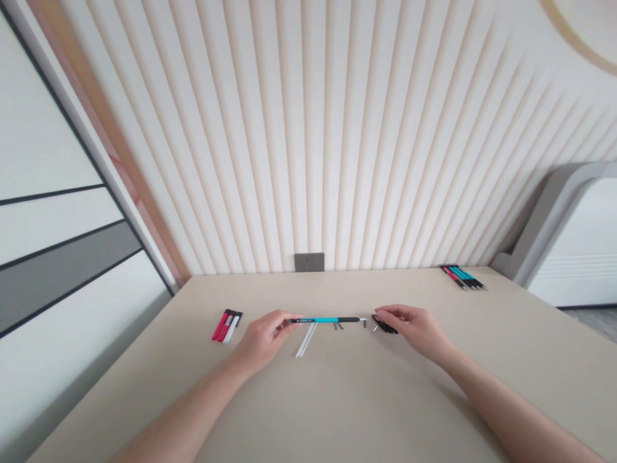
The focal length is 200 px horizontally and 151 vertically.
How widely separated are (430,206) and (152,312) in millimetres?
774

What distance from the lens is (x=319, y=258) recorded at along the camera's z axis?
60.0 centimetres

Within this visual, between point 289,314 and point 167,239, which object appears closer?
point 289,314

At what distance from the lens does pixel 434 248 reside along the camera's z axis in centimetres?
61.5

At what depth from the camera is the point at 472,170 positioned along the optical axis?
1.543ft

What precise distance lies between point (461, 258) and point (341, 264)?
1.295 ft

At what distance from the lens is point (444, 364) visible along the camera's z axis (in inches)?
11.77

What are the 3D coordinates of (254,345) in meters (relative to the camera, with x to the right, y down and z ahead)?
(-0.082, 0.232, 0.321)

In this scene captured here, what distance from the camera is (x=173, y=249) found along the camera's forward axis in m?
0.571

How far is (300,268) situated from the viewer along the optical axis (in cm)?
62.1

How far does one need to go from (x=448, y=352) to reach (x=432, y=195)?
431 mm

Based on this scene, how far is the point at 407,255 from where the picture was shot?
61.7 cm

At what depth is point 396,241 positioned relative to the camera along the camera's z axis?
0.594m

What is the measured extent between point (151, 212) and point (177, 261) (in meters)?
0.202

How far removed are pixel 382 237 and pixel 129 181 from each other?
0.638m

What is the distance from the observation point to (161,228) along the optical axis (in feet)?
1.737

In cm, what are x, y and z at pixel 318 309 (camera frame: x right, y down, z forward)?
(2.5, 23.7, 47.3)

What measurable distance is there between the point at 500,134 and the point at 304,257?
603 mm

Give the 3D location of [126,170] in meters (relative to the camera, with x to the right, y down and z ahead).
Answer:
(-0.379, -0.169, 0.434)
